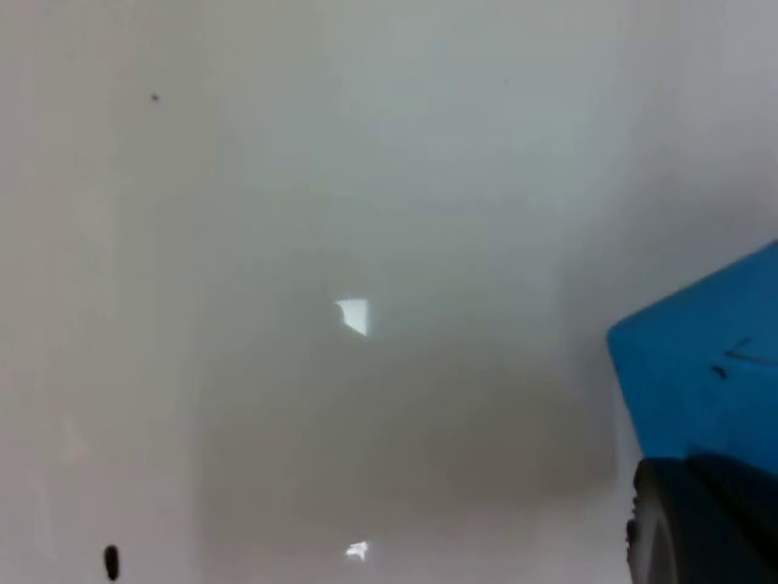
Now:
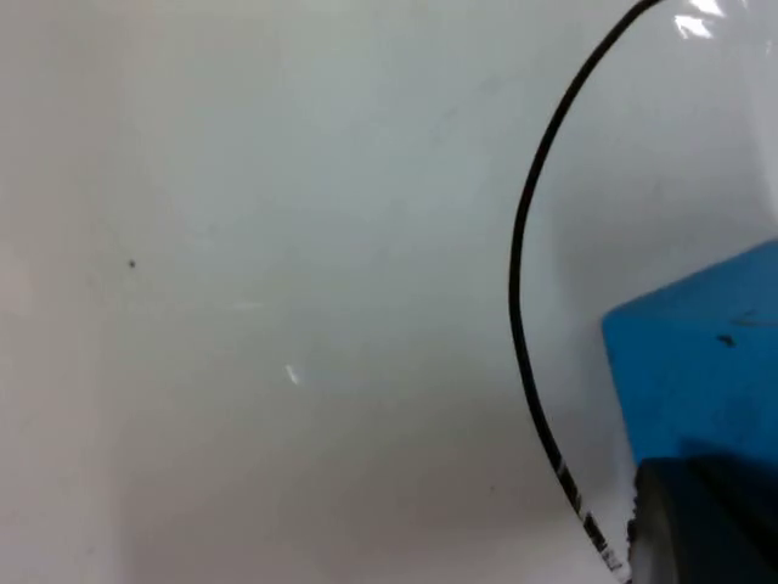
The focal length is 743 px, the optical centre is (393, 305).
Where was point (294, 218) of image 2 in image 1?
out of view
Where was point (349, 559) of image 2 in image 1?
[662, 183]
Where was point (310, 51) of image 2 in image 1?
out of view
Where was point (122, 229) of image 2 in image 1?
out of view
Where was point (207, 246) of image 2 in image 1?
out of view
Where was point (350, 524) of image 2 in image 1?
[667, 154]
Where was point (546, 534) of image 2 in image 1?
out of view
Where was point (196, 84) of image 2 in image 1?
out of view
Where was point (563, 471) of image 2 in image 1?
out of view
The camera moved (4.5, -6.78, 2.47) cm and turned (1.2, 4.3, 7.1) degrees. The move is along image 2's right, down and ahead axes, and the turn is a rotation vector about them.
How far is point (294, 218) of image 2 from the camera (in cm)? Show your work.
Same point in image 1: out of view, so can't triangulate
Estimated depth: about 11.9 cm
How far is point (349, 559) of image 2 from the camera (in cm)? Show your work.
Same point in image 1: (662, 183)
Lens distortion: small
Without the rotation = (662, 183) rotated by (-1.2, -4.3, -7.1) degrees = (584, 173)
Shift in y = 173 - 559 = -386 px
Pixels from centre = 173 - 305 = -132 px
Depth = (focal length * move down - pixels from centre * move ahead) / shift = (743 * (-6.78) - (-132) * 2.47) / (-386) = (-5037.54 - (-326.04)) / (-386) = -4711.5 / (-386) = 12.2 cm
